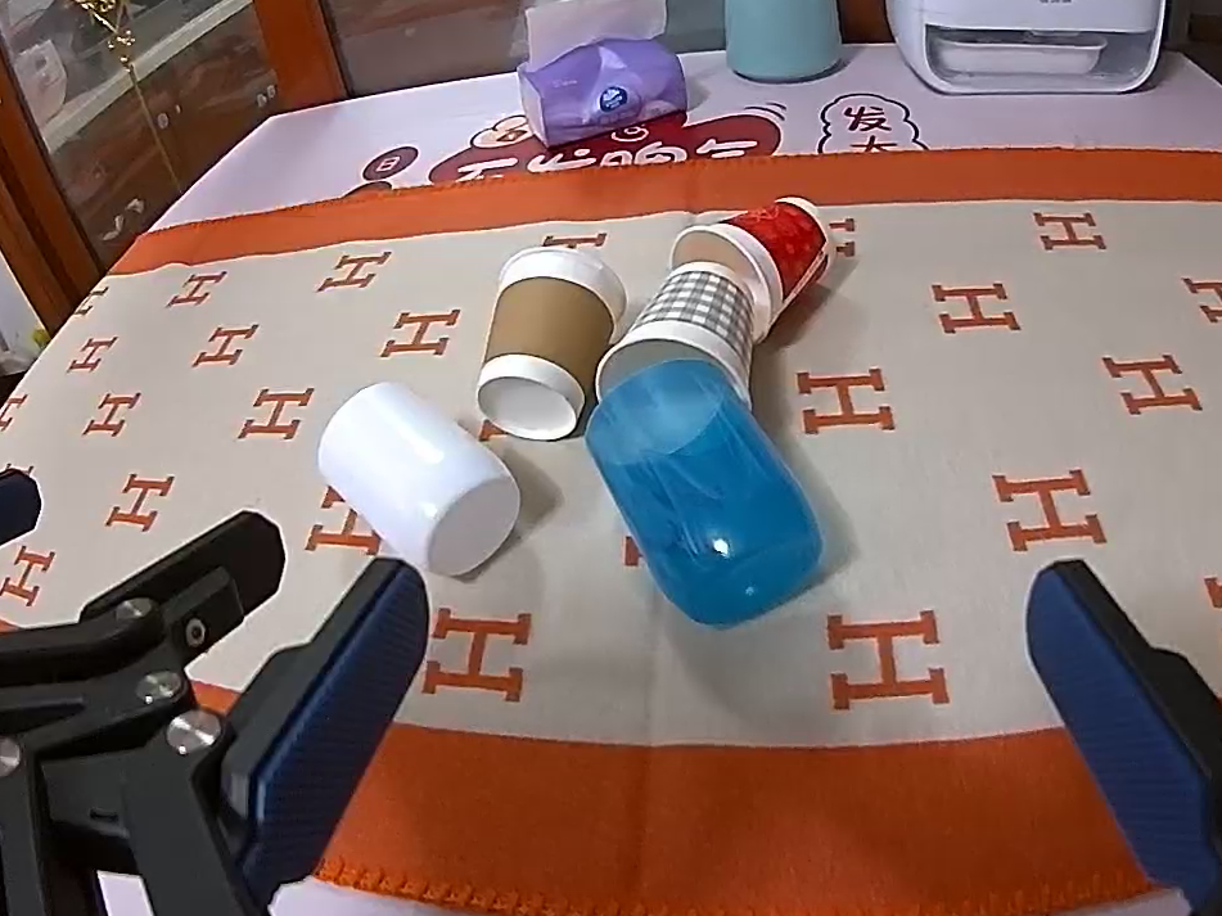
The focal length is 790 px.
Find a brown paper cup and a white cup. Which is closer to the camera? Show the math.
Brown paper cup: pixel (557, 315), depth: about 39.5 cm
White cup: pixel (406, 466), depth: about 32.7 cm
Comparison: 32.7 < 39.5
Closer: white cup
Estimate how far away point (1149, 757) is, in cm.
7.8
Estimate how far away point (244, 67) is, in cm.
169.9
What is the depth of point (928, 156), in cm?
59.5
